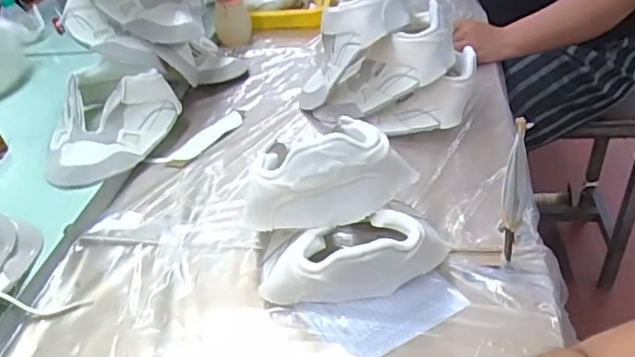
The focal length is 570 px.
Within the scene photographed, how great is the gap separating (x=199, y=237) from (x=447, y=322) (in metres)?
0.307

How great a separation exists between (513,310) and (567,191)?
1248mm

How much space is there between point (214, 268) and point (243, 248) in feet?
0.145

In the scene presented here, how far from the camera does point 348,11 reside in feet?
2.470

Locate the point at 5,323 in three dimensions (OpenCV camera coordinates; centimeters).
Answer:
(-31.3, 14.5, 57.2)

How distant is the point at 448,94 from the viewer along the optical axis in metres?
0.772

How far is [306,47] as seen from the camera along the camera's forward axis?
1.067 meters

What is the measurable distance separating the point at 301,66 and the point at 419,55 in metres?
0.308

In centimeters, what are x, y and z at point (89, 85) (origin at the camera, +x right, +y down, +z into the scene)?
(-34.9, -14.2, 87.5)

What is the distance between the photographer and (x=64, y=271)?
641 millimetres

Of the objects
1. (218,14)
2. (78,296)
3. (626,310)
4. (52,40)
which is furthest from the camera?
(626,310)

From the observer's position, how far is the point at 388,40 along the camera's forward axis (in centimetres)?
75.1

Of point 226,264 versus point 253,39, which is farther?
point 253,39

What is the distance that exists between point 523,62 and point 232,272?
70.2cm

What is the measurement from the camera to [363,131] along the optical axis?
588 millimetres

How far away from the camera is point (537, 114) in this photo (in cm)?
109.6

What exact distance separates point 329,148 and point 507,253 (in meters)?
0.202

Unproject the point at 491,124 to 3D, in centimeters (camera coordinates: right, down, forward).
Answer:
(24.8, -7.7, 81.6)

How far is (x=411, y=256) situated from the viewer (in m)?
0.541

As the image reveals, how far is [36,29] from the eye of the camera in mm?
1176

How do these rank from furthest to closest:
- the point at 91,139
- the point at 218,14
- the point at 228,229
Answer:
1. the point at 218,14
2. the point at 91,139
3. the point at 228,229

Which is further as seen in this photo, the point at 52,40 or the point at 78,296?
the point at 52,40

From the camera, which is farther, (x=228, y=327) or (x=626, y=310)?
(x=626, y=310)
